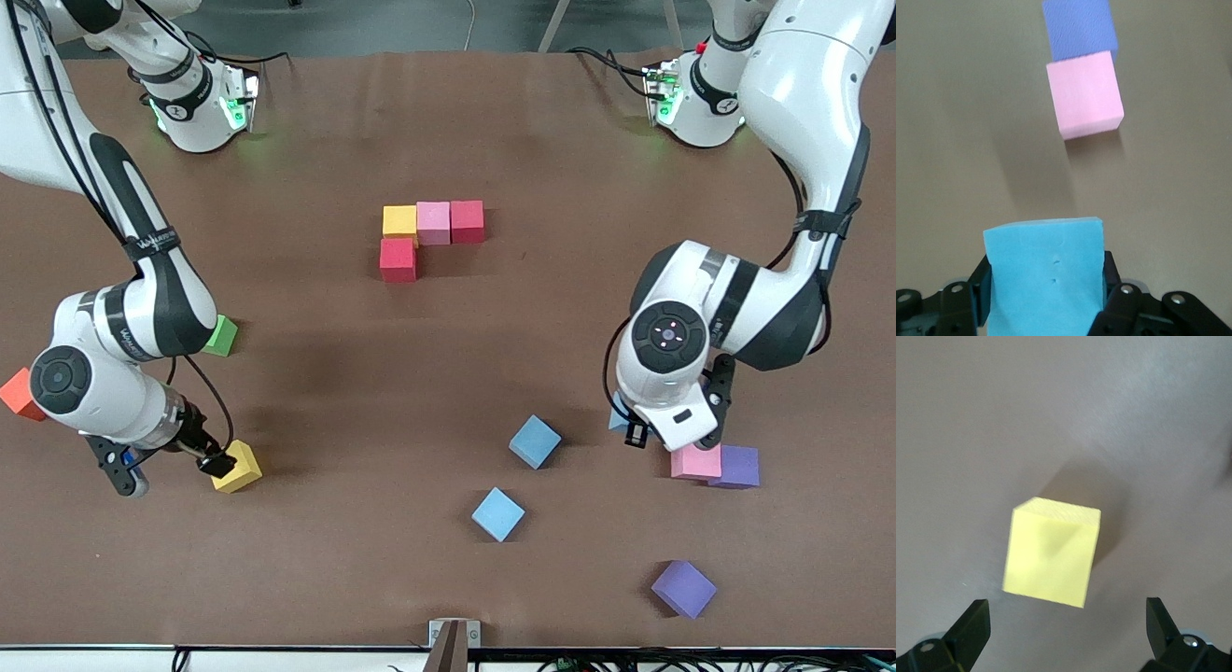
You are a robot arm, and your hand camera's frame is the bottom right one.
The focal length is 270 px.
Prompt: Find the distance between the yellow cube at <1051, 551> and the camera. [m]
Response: 0.193 m

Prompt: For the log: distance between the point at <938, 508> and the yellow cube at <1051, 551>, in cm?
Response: 13.1 cm

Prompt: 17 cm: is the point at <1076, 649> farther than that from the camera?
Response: Yes

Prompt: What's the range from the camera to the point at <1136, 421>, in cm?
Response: 22.1 cm

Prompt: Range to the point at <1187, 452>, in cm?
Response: 21.9 cm

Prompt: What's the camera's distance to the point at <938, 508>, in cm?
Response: 26.2 cm

